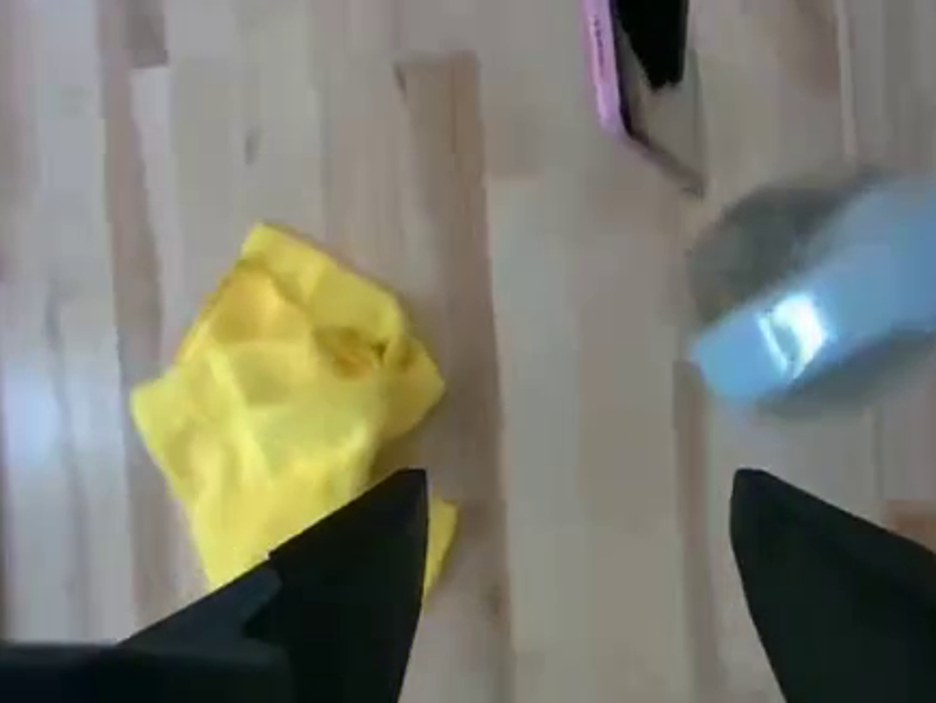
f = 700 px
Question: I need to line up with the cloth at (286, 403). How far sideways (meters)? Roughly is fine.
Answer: Left by 0.13 m

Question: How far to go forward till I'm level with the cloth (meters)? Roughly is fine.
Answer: Roughly 0.23 m

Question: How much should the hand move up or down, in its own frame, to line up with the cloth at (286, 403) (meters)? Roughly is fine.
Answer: Down by 0.08 m

